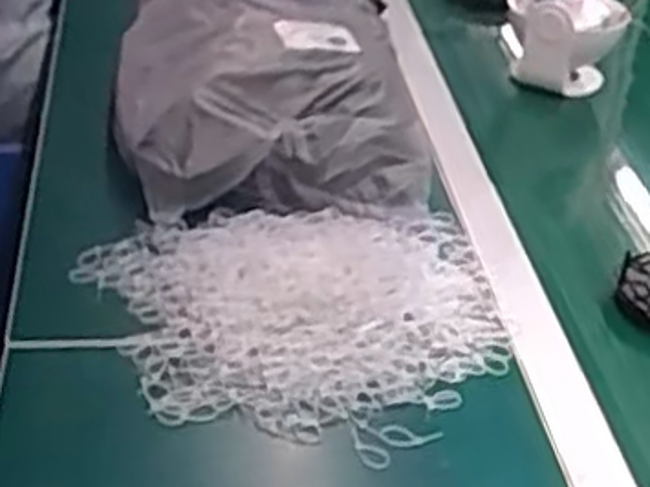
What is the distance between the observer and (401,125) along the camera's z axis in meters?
1.027

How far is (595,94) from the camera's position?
1271 mm

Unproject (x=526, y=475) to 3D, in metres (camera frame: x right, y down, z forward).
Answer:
(0.125, 0.144, 0.750)

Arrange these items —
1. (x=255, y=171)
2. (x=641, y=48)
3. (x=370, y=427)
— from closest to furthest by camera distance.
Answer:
1. (x=370, y=427)
2. (x=255, y=171)
3. (x=641, y=48)

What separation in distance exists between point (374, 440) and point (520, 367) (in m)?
0.137

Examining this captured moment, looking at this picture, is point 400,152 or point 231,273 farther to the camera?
point 400,152

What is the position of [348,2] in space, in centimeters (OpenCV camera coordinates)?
(2.4, -24.4, 122.3)

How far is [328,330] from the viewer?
83.4 centimetres

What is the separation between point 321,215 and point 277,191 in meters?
0.042

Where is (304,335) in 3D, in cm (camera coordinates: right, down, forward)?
(-1.4, 6.4, 82.5)

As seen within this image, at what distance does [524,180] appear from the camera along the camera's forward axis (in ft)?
4.432

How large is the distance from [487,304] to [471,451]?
0.155 meters

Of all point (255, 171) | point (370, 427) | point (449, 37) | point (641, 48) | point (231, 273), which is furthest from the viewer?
point (449, 37)

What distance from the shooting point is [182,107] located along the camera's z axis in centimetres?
100.9

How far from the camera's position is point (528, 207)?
4.408ft

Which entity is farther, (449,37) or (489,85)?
(449,37)

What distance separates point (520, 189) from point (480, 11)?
0.984 ft

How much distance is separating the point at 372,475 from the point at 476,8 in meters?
0.937

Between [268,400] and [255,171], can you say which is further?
[255,171]

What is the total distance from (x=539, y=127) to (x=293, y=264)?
0.511 meters

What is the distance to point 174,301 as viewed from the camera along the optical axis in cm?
84.3

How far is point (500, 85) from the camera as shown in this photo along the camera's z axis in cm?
130.1

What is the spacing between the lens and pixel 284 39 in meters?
1.070
